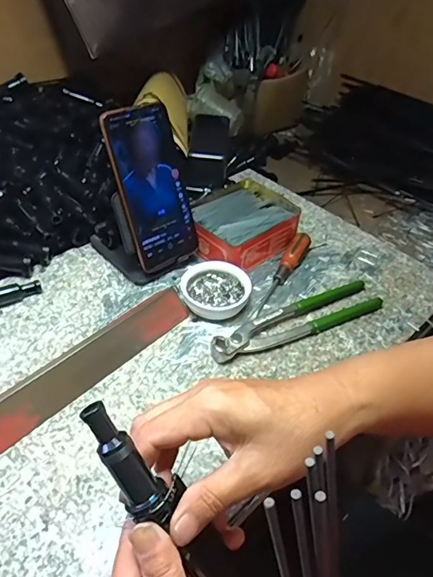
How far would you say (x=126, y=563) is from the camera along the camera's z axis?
0.245 metres

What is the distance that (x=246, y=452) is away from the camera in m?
0.248

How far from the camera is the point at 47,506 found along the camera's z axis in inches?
13.35

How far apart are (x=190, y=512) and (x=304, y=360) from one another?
0.238 m

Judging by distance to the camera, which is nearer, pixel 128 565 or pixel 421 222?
pixel 128 565

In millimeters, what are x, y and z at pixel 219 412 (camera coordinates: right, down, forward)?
(2, 67, 247)

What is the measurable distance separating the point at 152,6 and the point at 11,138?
27.5cm

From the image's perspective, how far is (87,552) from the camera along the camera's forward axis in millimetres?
318

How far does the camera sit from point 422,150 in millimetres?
756

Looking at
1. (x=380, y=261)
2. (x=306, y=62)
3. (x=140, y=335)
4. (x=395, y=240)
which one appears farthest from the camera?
(x=306, y=62)

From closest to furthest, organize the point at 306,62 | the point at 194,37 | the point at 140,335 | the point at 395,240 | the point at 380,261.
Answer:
the point at 140,335 < the point at 380,261 < the point at 395,240 < the point at 194,37 < the point at 306,62

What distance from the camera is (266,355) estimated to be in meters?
0.455

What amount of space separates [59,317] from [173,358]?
0.132 m

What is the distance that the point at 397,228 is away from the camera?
0.680m

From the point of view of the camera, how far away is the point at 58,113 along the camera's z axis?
2.077 feet

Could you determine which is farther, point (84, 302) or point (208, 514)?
point (84, 302)

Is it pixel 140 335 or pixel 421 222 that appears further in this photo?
pixel 421 222

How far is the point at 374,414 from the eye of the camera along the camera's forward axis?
0.269 m

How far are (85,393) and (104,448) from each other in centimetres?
18.5

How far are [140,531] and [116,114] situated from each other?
0.372 metres

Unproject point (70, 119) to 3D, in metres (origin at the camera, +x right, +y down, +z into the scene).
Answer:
(-0.206, -0.239, 0.643)

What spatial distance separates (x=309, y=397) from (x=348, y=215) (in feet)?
1.619

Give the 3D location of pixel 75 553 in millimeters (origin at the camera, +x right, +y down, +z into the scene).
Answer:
(-98, 185, 318)
